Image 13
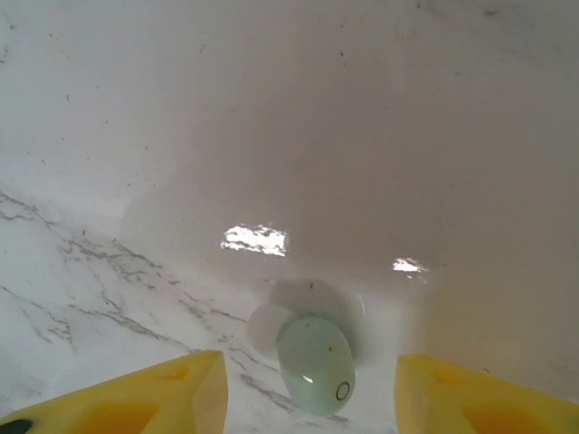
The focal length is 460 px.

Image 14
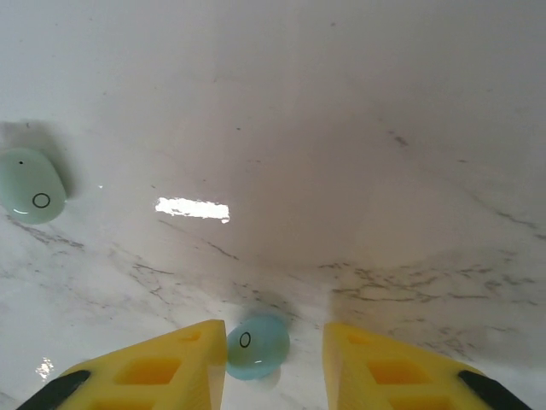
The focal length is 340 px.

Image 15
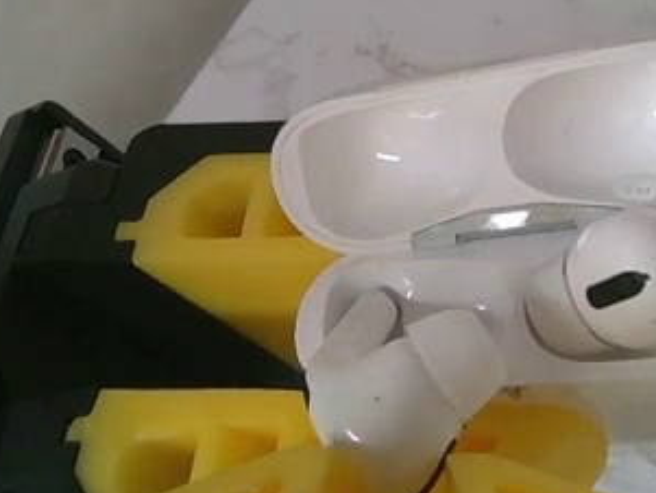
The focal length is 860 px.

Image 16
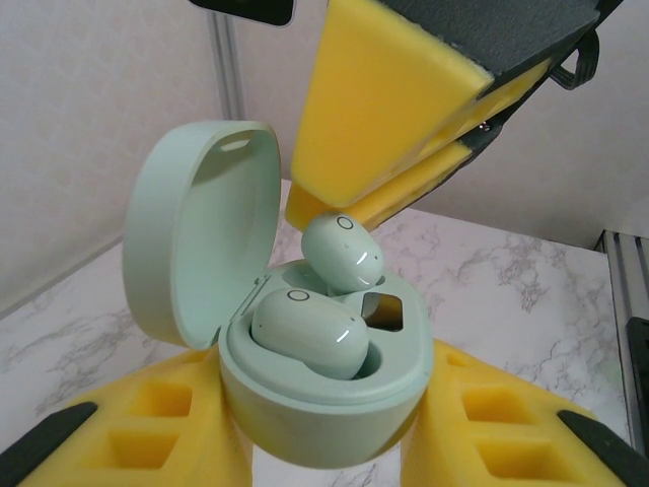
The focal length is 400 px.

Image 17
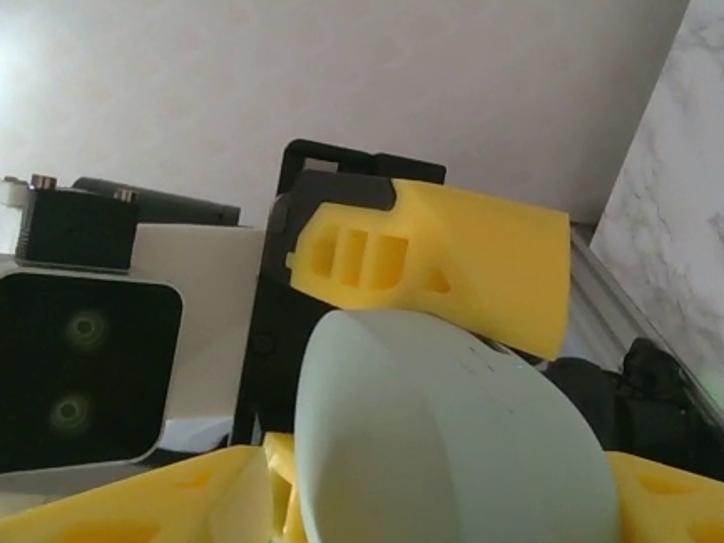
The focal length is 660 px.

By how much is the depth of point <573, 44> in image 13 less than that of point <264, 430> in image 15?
1.8 inches
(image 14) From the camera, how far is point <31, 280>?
4.9 inches
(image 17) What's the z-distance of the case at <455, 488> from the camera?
2.7 inches
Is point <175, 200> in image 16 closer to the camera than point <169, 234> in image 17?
yes
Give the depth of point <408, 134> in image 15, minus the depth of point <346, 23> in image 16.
1.6 inches
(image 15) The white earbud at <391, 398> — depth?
3.6 inches
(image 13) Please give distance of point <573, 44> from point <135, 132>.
3.3 inches
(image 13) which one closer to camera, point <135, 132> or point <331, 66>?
point <331, 66>
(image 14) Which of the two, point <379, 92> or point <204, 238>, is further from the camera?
point <204, 238>
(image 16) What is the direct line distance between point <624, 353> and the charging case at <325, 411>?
20.7 inches
